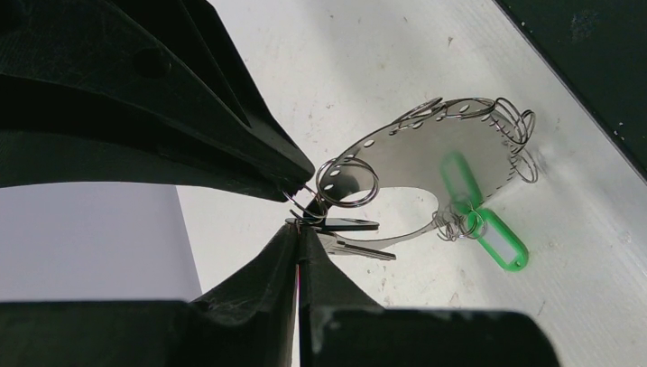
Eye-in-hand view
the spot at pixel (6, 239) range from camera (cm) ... 67
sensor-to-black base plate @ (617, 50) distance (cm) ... 21
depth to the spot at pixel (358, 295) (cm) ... 8
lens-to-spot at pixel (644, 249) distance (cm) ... 20
